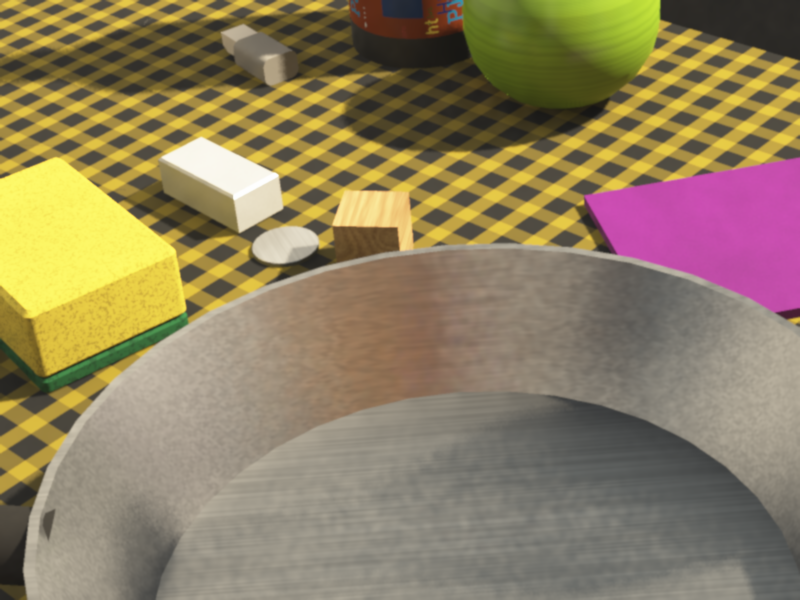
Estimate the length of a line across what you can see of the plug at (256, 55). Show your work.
Physical size ~ 1.9 cm
Opposite edges: (247, 71), (268, 37)
Apparent size = sqrt((268 - 247)**2 + (71 - 37)**2) = 40 px
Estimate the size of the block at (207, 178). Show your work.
Physical size ~ 5.3 cm
Opposite edges: (163, 156), (276, 212)
Apparent size = sqrt((276 - 163)**2 + (212 - 156)**2) = 126 px
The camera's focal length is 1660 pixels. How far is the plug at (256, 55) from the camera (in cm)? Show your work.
Depth = focal length * physical size / apparent size = 1660 * 1.9 / 40 = 78.8 cm
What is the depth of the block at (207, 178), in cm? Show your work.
Depth = focal length * physical size / apparent size = 1660 * 5.3 / 126 = 69.8 cm
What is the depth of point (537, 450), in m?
0.525
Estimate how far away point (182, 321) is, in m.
0.597
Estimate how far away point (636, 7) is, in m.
0.671
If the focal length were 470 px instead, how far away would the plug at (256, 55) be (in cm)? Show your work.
Depth = focal length * physical size / apparent size = 470 * 1.9 / 40 = 22.3 cm
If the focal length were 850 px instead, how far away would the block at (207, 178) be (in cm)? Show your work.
Depth = focal length * physical size / apparent size = 850 * 5.3 / 126 = 35.8 cm
